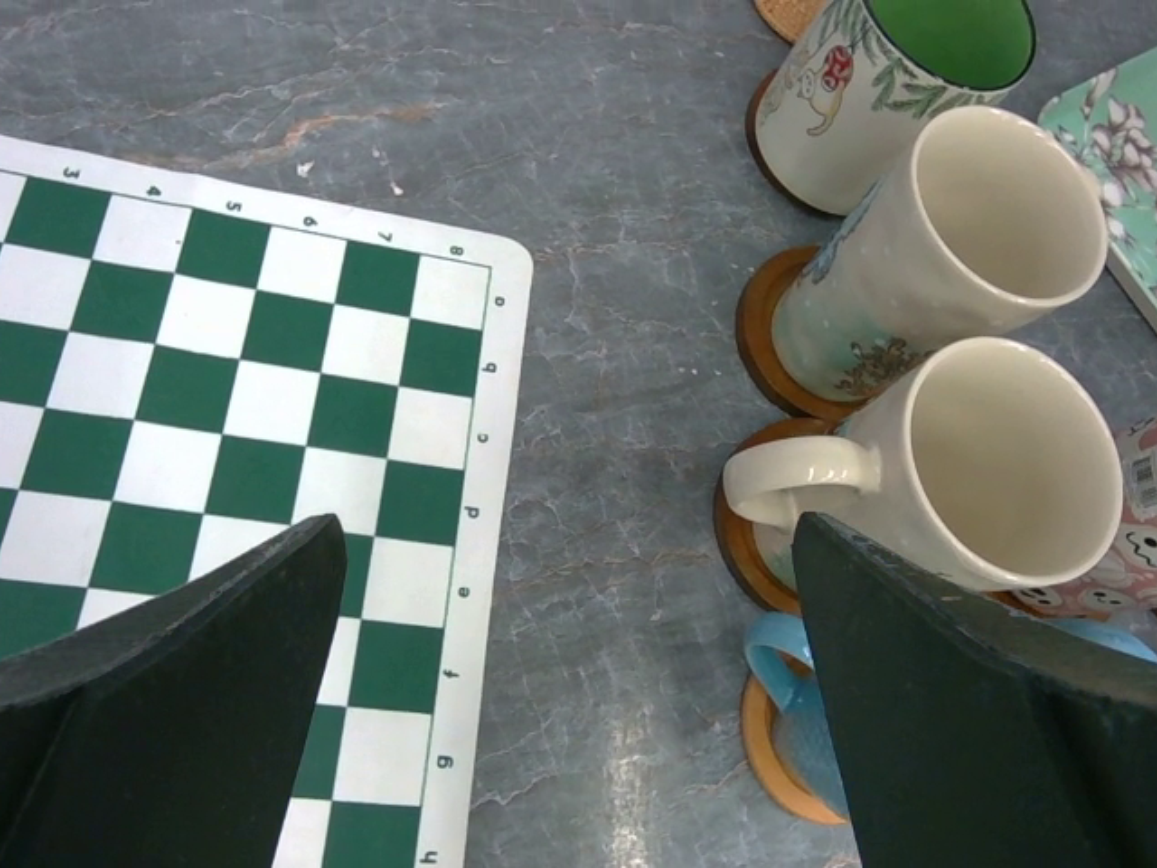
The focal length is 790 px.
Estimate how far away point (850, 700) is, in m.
0.119
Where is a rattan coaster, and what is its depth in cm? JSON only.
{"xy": [787, 791], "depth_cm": 36.2}
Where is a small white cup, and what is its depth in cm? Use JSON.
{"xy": [968, 471], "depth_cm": 33.4}
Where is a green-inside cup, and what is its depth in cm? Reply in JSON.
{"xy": [968, 37], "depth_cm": 40.8}
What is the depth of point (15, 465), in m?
0.328
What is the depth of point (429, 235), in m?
0.407
